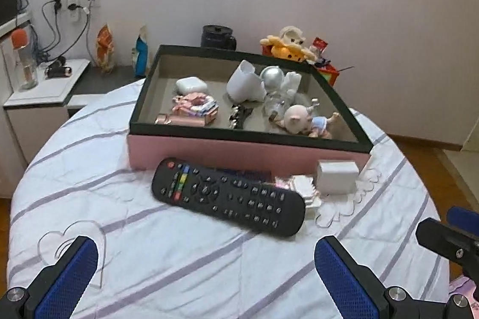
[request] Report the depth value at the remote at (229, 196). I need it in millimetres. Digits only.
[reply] 242
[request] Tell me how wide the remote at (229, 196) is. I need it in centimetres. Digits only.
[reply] 4.7
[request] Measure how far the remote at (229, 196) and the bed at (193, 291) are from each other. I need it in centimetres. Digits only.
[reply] 9.3
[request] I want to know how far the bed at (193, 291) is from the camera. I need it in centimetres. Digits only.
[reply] 18.9
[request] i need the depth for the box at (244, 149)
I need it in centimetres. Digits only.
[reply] 26.5
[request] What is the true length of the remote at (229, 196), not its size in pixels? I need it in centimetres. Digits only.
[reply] 15.2
